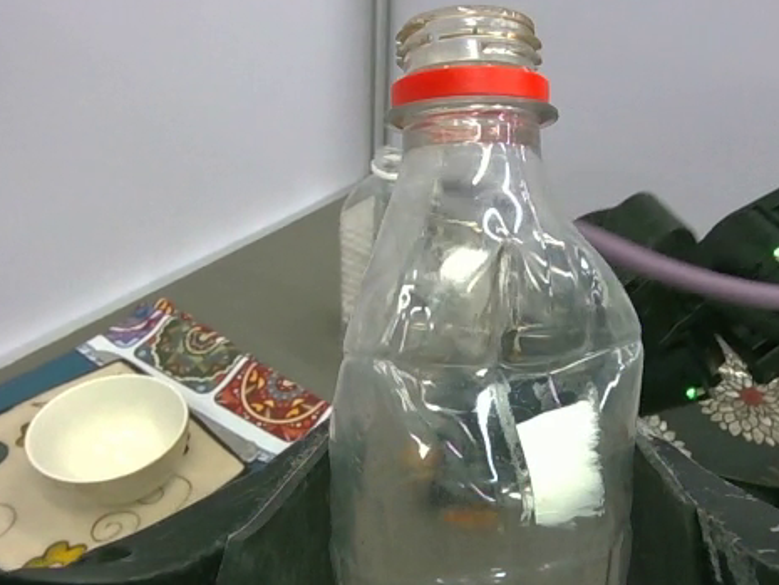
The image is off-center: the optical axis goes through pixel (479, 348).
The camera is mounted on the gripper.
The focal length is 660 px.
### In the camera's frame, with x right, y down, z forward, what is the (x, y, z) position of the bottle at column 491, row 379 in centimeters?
[0.2, 0.5, 10.3]

